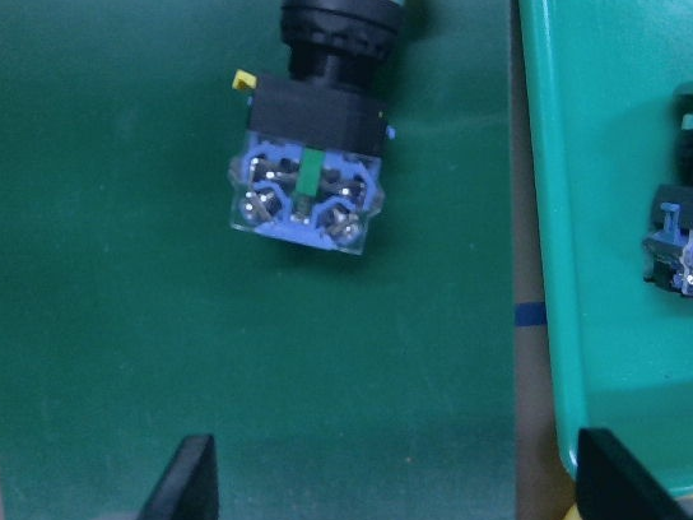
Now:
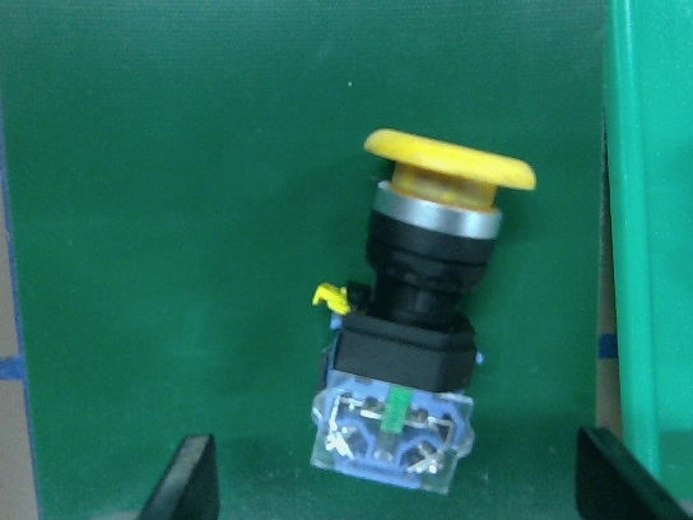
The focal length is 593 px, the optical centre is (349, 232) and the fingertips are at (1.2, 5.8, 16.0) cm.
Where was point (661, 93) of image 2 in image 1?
[583, 72]
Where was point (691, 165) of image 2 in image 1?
[612, 140]
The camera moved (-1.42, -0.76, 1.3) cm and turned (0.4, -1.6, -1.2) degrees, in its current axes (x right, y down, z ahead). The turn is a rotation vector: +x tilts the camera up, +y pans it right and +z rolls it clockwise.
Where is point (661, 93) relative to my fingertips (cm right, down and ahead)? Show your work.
Same point in image 1: (583, 72)
Lens distortion: small
Without the rotation = (583, 72) rotated by (-0.4, 1.6, 1.2) degrees = (605, 80)
Shift in x = 605 - 661 = -56 px
Pixels from centre = 605 - 349 = 256 px
Depth = (focal length * move right - pixels from centre * move ahead) / shift = (593 * (-1.42) - 256 * 1.3) / (-56) = (-842.06 - 332.8) / (-56) = -1174.86 / (-56) = 21.0 cm
Right of the camera = (x - centre x) * depth / focal length = (661 - 349) * 21.0 / 593 = 11.0 cm
Down from the camera = (y - centre y) * depth / focal length = (93 - 232) * 21.0 / 593 = -4.9 cm
Offset = (right, down, depth) - fingertips = (11.0, -4.9, 21.0) - (1.2, 5.8, 16.0) = (9.8, -10.7, 5.0) cm
Is that point where the fingertips would close? no
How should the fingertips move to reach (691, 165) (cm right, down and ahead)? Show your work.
Same point in image 1: (612, 140)
Lens distortion: small
Without the rotation = (612, 140) rotated by (-0.4, 1.6, 1.2) degrees = (634, 149)
Shift in x = 634 - 691 = -57 px
Pixels from centre = 634 - 349 = 285 px
Depth = (focal length * move right - pixels from centre * move ahead) / shift = (593 * (-1.42) - 285 * 1.3) / (-57) = (-842.06 - 370.5) / (-57) = -1212.56 / (-57) = 21.3 cm
Right of the camera = (x - centre x) * depth / focal length = (691 - 349) * 21.3 / 593 = 12.3 cm
Down from the camera = (y - centre y) * depth / focal length = (165 - 232) * 21.3 / 593 = -2.4 cm
Offset = (right, down, depth) - fingertips = (12.3, -2.4, 21.3) - (1.2, 5.8, 16.0) = (11.1, -8.2, 5.3) cm
Is that point where the fingertips would close? no
